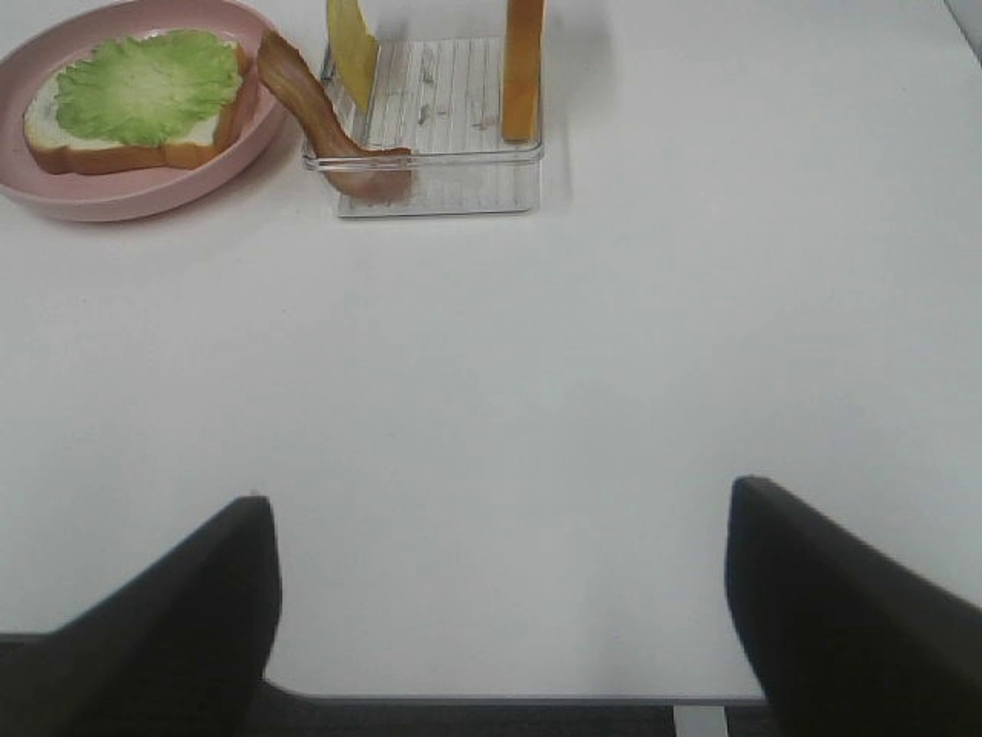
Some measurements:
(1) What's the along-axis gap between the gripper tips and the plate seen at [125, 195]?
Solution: about 13.2 in
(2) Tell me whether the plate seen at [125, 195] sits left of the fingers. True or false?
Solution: true
